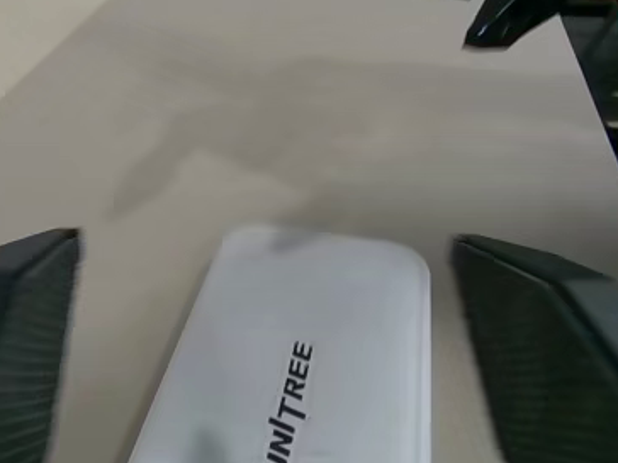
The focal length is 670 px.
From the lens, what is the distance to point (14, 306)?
69mm

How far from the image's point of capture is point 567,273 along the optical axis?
3.27 inches

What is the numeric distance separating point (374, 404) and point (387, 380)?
1.1 cm

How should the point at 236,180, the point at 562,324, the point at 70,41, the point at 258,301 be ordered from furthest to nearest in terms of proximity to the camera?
the point at 70,41, the point at 236,180, the point at 258,301, the point at 562,324

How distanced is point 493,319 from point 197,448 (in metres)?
0.140

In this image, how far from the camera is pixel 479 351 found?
100 millimetres

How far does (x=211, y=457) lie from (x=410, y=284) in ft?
0.360

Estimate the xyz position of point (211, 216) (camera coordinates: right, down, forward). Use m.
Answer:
(-0.046, -0.007, 0.315)

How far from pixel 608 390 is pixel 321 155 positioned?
0.300 m

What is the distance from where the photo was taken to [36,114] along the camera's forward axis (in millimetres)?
398

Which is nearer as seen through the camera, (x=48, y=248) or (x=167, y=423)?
(x=48, y=248)

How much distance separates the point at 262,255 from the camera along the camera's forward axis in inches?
11.19

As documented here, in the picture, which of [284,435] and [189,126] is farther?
[189,126]

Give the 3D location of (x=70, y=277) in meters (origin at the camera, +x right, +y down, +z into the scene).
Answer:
(-0.035, 0.007, 0.096)

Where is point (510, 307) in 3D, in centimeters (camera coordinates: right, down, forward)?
(2.5, 1.0, 8.8)

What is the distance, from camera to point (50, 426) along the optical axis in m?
0.082

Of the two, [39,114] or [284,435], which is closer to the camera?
[284,435]

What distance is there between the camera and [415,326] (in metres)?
0.256

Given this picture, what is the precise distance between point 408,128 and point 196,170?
12.4cm

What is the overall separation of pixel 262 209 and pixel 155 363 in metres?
0.106

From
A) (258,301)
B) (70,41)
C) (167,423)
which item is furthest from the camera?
(70,41)

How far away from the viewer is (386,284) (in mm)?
275

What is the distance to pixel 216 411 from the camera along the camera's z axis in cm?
22.1
